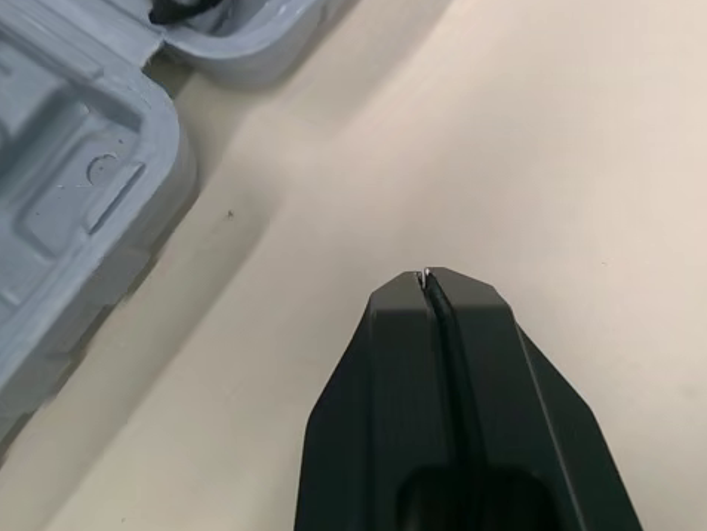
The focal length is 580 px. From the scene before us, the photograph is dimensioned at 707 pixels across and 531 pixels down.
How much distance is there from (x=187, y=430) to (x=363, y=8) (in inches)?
3.78

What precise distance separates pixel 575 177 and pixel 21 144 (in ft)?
0.379

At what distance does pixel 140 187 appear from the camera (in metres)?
0.114

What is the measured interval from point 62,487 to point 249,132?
78mm

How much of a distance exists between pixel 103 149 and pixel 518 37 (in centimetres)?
9.2

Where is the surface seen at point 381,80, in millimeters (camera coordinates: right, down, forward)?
(6, -40, 126)

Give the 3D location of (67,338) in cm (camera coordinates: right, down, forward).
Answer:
(-5.6, 1.4, 11.8)

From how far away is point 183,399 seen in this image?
0.117 metres

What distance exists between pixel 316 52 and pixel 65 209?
0.205 feet

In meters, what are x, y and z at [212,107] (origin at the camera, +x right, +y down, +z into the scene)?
(-0.031, -0.035, 0.129)

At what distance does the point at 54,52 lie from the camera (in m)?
0.119

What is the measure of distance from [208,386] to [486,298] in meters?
0.063

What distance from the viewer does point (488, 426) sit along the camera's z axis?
0.061 metres

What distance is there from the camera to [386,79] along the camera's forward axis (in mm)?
126

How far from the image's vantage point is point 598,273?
0.385 ft

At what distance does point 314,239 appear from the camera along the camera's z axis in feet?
0.398

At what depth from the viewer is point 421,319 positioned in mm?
75

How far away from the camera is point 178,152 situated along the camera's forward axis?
0.379 feet
